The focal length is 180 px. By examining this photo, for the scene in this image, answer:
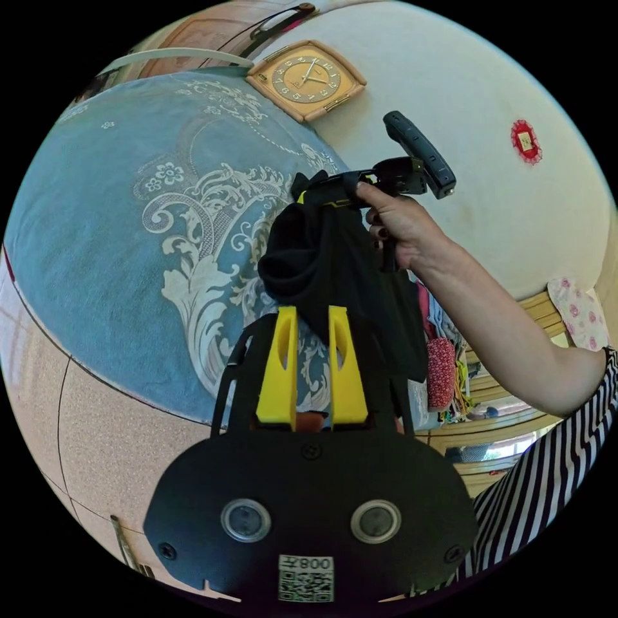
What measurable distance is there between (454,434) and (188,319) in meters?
2.041

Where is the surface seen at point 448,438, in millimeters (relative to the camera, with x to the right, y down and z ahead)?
(1267, 1143, 1127)

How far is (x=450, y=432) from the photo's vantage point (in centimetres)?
114.0

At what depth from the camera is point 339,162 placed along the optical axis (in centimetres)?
65.5

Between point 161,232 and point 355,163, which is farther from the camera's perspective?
point 355,163

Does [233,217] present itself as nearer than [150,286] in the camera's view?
No

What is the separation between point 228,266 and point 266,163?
0.272 metres

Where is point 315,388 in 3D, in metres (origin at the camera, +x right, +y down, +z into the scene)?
(0.005, 0.100, 0.232)

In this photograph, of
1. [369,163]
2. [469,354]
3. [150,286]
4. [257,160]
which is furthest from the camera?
[469,354]

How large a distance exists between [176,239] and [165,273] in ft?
0.131

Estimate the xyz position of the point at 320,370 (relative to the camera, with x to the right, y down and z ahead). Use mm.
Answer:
(14, 79, 248)

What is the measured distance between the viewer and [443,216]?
831 mm

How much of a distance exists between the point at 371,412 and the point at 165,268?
0.635 feet

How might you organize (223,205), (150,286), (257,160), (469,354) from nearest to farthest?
(150,286) < (223,205) < (257,160) < (469,354)

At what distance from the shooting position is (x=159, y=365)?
0.116 m

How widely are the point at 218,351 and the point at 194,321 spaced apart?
0.117 feet

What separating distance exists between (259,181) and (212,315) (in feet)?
0.822

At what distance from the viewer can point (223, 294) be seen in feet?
0.568

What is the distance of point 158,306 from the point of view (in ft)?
0.404

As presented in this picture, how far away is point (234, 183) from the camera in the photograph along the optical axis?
216 mm

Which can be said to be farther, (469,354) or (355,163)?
(469,354)

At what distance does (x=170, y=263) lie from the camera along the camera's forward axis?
137 millimetres

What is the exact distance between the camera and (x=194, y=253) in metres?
0.158
